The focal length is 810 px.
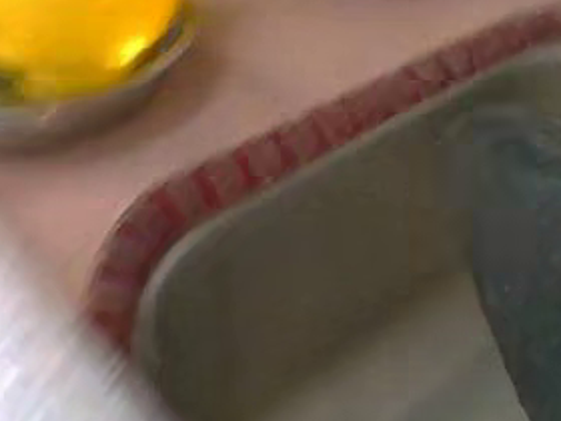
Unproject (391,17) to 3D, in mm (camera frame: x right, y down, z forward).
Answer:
(56, -98, 411)

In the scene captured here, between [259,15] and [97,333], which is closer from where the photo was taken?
[97,333]

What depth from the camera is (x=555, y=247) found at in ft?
0.268

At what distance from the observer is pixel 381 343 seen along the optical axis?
0.419 m

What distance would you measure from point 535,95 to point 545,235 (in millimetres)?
350

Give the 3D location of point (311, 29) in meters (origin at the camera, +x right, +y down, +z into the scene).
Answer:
(0.015, -0.091, 0.404)

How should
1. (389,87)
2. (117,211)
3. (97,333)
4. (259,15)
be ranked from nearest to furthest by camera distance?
1. (97,333)
2. (117,211)
3. (389,87)
4. (259,15)

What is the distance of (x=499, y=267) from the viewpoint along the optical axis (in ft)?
0.303

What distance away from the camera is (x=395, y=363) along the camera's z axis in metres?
0.422

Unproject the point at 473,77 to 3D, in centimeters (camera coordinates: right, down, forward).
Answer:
(8.9, -6.3, 38.8)

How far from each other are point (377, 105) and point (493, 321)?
26.8 centimetres

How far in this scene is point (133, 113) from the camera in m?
0.339

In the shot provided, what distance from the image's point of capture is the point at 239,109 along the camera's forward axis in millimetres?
346

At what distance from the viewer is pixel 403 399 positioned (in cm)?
41.7

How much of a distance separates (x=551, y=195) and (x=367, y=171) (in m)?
0.280

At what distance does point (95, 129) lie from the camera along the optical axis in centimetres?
32.5

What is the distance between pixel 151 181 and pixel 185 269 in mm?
36

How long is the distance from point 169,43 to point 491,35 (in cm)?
16.0

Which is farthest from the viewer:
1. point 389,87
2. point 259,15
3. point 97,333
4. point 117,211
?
point 259,15

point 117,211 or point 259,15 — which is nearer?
point 117,211

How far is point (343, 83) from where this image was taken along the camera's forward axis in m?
0.362

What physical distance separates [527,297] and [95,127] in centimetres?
26.0

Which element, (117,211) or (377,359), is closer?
(117,211)
